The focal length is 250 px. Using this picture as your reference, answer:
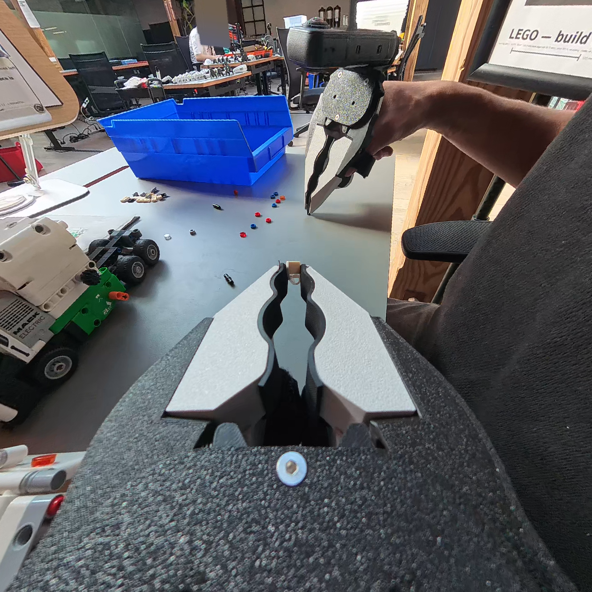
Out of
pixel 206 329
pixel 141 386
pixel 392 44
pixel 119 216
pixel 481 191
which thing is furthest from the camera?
pixel 481 191

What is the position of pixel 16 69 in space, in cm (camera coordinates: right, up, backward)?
(-41.2, 33.5, -36.7)

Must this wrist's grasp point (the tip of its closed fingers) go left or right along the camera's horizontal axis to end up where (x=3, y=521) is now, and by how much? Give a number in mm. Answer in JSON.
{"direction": "left", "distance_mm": 106}

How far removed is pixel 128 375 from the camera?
0.200 meters

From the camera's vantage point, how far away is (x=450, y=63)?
57.2 centimetres

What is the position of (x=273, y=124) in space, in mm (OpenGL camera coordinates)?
(-48, 369, -535)

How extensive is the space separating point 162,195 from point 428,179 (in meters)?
0.660

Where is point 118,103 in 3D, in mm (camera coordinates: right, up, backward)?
(-2218, 2415, -3110)

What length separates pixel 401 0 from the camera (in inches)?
106.60

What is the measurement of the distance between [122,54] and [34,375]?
7475 millimetres

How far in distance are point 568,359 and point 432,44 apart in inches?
281.34

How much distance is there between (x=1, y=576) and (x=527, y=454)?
0.234 meters

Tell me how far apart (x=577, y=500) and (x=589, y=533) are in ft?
0.036

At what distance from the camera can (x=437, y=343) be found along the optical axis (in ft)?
0.860

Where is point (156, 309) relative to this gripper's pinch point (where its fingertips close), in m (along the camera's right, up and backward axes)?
(-0.140, -0.028, -0.096)

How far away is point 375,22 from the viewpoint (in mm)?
2830

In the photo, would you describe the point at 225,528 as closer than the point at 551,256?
Yes

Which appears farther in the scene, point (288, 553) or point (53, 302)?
point (53, 302)

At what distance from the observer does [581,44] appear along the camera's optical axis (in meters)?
0.340

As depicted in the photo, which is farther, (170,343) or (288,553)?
(170,343)

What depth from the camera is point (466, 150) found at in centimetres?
32.4

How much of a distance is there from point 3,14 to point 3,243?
19.34 inches

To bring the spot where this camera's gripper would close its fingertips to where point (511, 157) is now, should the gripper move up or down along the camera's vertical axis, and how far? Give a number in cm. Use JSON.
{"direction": "up", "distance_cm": 15.6}

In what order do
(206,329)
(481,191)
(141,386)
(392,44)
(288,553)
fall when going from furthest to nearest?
(481,191)
(392,44)
(206,329)
(141,386)
(288,553)

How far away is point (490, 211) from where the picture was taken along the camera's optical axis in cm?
55.1

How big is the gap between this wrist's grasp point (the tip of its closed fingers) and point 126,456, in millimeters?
116

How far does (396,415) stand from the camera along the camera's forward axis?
64 mm
